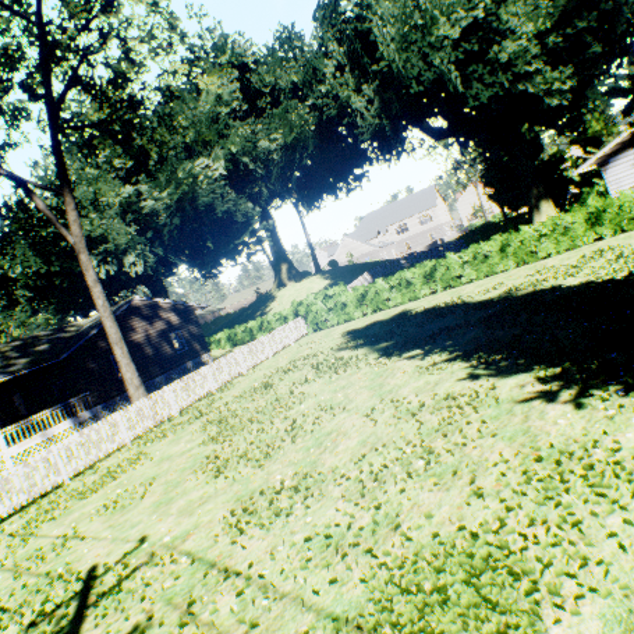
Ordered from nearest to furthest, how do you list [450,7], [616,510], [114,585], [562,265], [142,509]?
[616,510] → [114,585] → [142,509] → [562,265] → [450,7]

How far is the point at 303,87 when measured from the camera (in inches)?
1885

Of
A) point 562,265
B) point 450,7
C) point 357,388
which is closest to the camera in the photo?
point 357,388

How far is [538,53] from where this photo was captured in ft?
81.1

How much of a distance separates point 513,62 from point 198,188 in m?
23.4

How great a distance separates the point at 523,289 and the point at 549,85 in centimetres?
1688

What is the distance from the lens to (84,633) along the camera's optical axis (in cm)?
650

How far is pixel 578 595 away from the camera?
399cm

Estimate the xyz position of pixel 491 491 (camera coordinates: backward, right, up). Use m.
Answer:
(-5.91, 2.23, -2.21)

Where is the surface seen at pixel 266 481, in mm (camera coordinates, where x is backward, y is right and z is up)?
(-9077, -982, -3195)

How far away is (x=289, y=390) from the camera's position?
16.1 metres

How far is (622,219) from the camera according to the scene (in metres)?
20.8

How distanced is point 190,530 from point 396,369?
23.4 feet

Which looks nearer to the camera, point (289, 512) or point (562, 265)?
point (289, 512)

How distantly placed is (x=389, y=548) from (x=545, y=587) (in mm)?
1867

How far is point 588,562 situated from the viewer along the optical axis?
4308mm

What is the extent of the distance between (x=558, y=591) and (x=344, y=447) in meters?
5.30

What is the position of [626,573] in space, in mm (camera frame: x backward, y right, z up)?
(-4049, 2679, -2201)

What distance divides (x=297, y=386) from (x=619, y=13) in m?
30.0

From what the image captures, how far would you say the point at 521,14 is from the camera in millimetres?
24716

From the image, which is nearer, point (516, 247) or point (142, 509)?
point (142, 509)

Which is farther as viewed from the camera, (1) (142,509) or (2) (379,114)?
(2) (379,114)

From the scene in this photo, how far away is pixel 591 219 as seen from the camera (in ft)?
69.9
